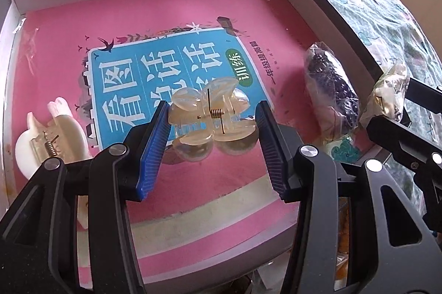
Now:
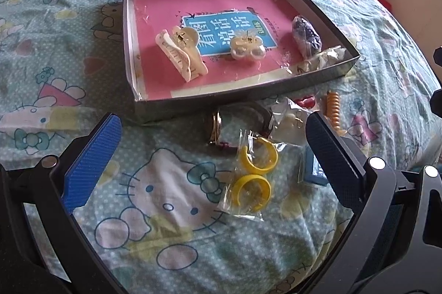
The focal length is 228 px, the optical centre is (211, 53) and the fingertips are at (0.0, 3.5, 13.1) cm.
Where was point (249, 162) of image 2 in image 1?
out of view
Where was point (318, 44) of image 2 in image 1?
[355, 114]
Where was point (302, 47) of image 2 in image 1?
[325, 116]
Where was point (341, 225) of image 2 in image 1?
out of view
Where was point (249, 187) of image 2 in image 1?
out of view
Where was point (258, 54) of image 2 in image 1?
[235, 146]
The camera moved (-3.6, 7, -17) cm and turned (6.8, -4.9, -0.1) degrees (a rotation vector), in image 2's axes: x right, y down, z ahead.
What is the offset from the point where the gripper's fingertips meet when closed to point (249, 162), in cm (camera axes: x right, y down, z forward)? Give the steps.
In image 1: out of view, so can't triangulate
Depth ≈ 18.6 cm
Right of the camera ≈ 3.4 cm
Down from the camera ≈ 9.8 cm
From the fingertips = (right, down, depth) - fingertips = (3.4, 9.8, 18.6) - (0.0, 3.5, 13.1) = (3.4, 6.3, 5.5) cm
Is that point where the fingertips would close? no
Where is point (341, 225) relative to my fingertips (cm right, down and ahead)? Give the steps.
In image 1: out of view, so can't triangulate
Depth ≈ 16.4 cm
Right of the camera ≈ 14.1 cm
Down from the camera ≈ 18.9 cm
From the fingertips = (right, down, depth) - fingertips = (14.1, 18.9, 16.4) - (0.0, 3.5, 13.1) = (14.1, 15.4, 3.3) cm
Is that point where the fingertips would close? no
